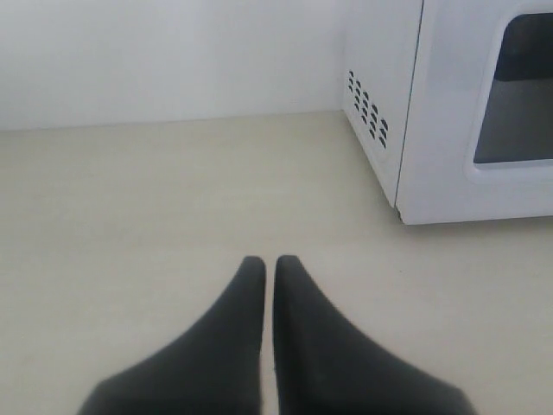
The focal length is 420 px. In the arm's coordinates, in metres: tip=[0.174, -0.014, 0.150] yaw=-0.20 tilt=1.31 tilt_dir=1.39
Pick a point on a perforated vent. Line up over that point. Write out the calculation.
Perforated vent: at (367, 110)
Where the gripper would land: below the picture
Error right in the picture ≈ 0.090 m
Error up in the picture ≈ 0.344 m
Picture right, in the arm's axes = (cos(yaw), sin(yaw)) = (cos(-0.20), sin(-0.20)) = (0.980, -0.199)
Picture up, in the arm's axes = (-sin(yaw), cos(yaw)) = (0.199, 0.980)
Move = error right × picture right + error up × picture up = 0.090 × (0.980, -0.199) + 0.344 × (0.199, 0.980) = (0.157, 0.319) m
Target = tip + move = (0.174, -0.014) + (0.157, 0.319) = (0.331, 0.305) m
Distance to move = √(0.157² + 0.319²) = 0.356 m
Already lined up (within 0.02 m)? 0.356 ≥ 0.02, so no
